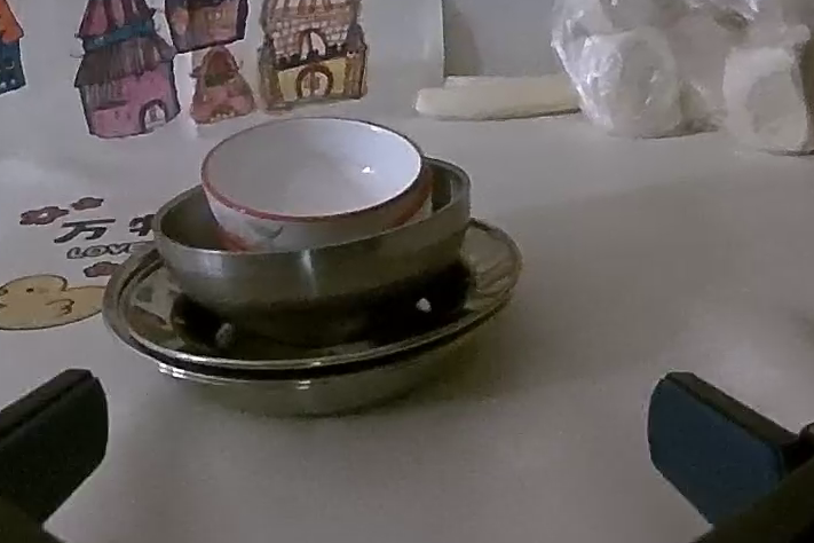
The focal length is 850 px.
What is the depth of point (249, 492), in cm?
25.7
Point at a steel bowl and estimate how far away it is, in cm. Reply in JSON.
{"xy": [313, 296], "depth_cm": 28.7}
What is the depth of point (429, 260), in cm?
30.2
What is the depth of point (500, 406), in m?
0.294
